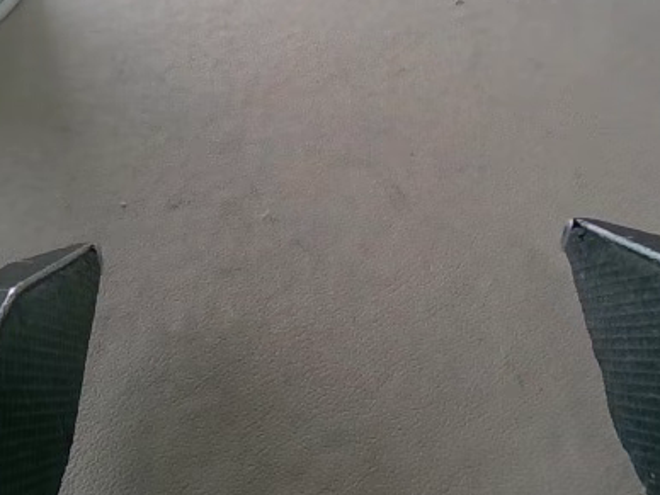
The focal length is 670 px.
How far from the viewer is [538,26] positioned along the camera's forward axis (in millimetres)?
168

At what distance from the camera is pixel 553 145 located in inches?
5.64

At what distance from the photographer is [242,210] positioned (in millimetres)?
126

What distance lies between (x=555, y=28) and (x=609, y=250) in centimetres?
9.7

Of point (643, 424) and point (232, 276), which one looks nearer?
point (643, 424)

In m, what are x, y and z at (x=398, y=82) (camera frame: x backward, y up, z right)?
(-0.152, 0.037, 0.015)

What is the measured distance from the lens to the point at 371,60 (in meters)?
0.155

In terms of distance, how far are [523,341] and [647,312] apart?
3.4 centimetres

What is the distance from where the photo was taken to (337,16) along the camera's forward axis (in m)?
0.165

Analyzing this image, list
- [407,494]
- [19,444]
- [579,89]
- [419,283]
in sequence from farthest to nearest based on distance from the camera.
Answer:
1. [579,89]
2. [419,283]
3. [407,494]
4. [19,444]

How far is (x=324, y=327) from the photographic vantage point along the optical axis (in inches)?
4.49

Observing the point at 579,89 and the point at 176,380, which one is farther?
the point at 579,89

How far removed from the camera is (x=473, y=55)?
0.160 m

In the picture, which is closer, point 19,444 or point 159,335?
point 19,444

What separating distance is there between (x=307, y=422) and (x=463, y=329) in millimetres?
31

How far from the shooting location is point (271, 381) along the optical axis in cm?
10.8

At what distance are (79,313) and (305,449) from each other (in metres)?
0.039

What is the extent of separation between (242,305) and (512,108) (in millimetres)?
77

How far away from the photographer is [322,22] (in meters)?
0.162

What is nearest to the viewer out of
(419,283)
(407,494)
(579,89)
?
(407,494)

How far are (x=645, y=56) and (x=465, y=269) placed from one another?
0.083 metres

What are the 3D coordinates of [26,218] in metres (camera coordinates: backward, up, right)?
(-0.120, 0.005, -0.056)

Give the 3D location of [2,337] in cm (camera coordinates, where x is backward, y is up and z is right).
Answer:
(-6.7, -0.9, -3.4)
